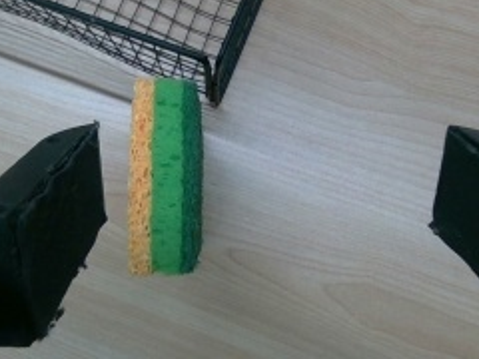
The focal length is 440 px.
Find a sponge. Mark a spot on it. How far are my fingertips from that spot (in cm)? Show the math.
Where the fingertips would meet: at (265, 144), depth ≈ 11.2 cm
Sponge: at (164, 176), depth ≈ 16.3 cm
Forward = object depth − fingertip depth = 16.3 − 11.2 = 5.1 cm
Right of the fingertips ≈ -3.4 cm
Down from the fingertips ≈ 1.5 cm
Straight-line distance = √(forward² + right² + down²) = √(5.1² + (-3.4)² + 1.5²) = 6.3 cm
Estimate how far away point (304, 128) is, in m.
0.268
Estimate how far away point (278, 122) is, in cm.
26.9
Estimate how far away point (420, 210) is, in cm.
25.7
